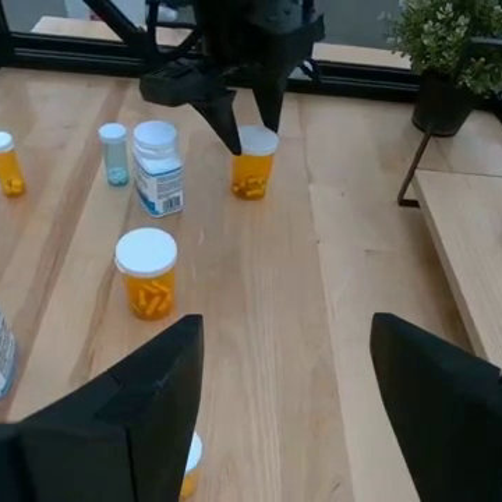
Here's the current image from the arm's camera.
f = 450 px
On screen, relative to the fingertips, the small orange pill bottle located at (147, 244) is higher.
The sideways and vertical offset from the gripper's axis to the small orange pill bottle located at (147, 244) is 8 cm to the left and 6 cm down.
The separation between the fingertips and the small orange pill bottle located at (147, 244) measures 24 cm.
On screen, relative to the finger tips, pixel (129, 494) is lower.
